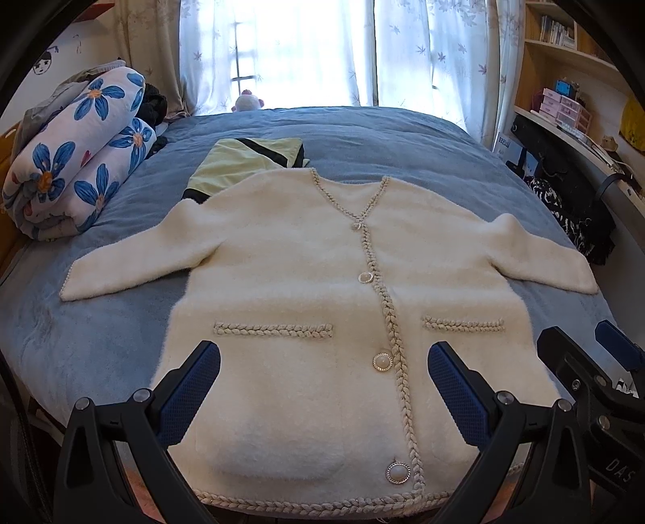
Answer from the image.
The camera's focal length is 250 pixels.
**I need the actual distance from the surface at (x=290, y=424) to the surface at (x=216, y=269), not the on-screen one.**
261 mm

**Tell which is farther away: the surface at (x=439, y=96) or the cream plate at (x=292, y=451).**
I can't answer that: there isn't a cream plate in the photo.

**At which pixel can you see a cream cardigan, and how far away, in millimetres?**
(x=323, y=290), 326 mm

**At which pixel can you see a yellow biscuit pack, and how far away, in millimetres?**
No yellow biscuit pack in view, so I can't say.

